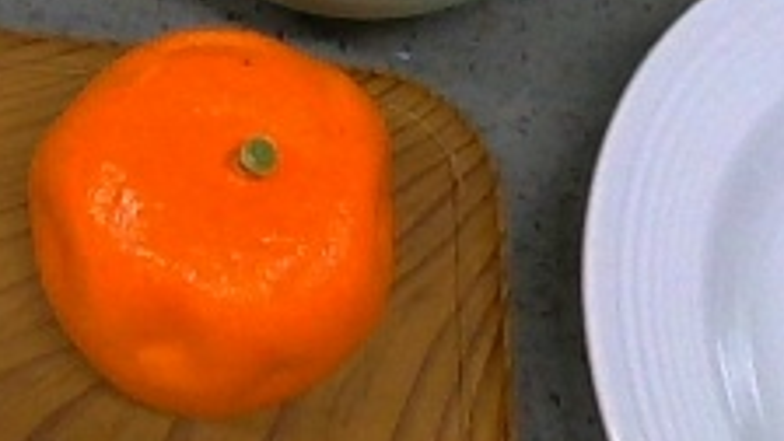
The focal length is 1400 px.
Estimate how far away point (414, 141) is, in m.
0.332
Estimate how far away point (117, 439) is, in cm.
28.8
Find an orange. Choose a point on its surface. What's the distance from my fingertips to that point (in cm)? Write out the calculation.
Where the fingertips would meet: pixel (394, 277), depth ≈ 10.2 cm
Orange: pixel (211, 215), depth ≈ 25.4 cm
Forward = object depth - fingertip depth = 25.4 - 10.2 = 15.2 cm
Right of the fingertips ≈ -1.8 cm
Down from the fingertips ≈ 1.6 cm
Straight-line distance = sqrt(forward^2 + right^2 + down^2) = sqrt(15.2^2 + (-1.8)^2 + 1.6^2) = 15.4 cm
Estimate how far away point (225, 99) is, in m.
0.264
